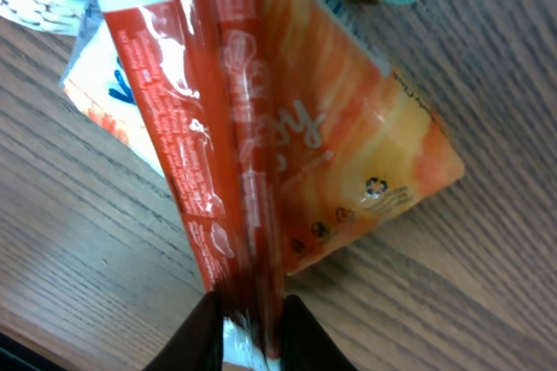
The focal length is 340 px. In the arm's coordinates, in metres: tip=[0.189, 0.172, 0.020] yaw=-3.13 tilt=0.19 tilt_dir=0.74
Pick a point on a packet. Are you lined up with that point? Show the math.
Packet: pixel (369, 158)
Spot straight below the gripper: (255, 311)
Error right in the image ~ 0.023 m
Error up in the image ~ 0.049 m
Image right, in the arm's axes = (cos(yaw), sin(yaw)) = (cos(-3.13), sin(-3.13)) = (-1.000, -0.012)
Image up, in the arm's axes = (-sin(yaw), cos(yaw)) = (0.012, -1.000)
Move = error right * image right + error up * image up = 0.023 * (-1.000, -0.012) + 0.049 * (0.012, -1.000) = (-0.022, -0.049) m
Target = tip + move = (0.189, 0.172) + (-0.022, -0.049) = (0.167, 0.123) m
Length of the move = sqrt((-0.022)**2 + (-0.049)**2) = 0.054 m
Lined up (within 0.02 m)? 0.054 >= 0.02, so no
